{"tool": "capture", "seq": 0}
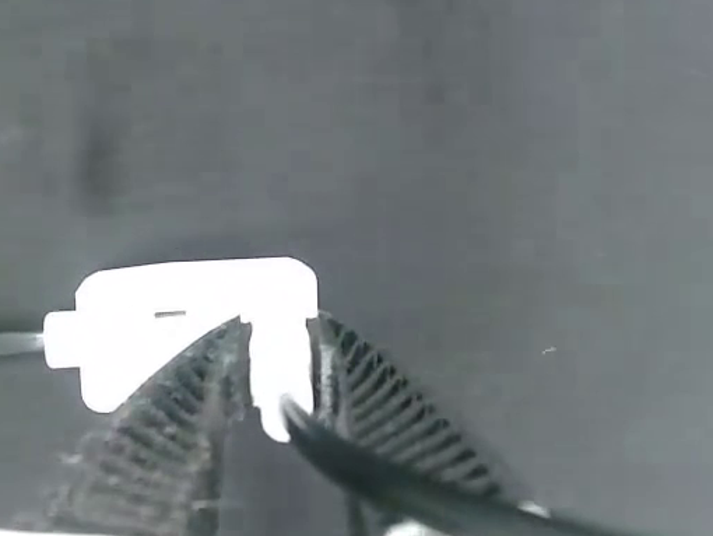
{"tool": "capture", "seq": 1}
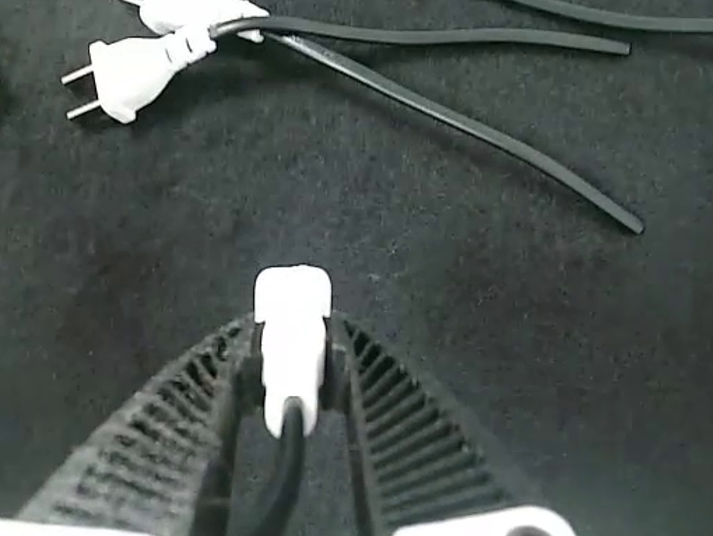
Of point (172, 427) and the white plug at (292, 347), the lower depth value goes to point (172, 427).
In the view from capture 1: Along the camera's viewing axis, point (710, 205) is 19.2 cm out.
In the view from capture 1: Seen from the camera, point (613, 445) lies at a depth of 18.4 cm.
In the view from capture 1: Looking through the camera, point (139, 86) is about 18.7 cm away.
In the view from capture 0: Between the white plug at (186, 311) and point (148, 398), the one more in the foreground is point (148, 398).
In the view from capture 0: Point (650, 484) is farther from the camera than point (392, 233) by 6.7 cm.
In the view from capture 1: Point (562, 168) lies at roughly 19.0 cm from the camera.
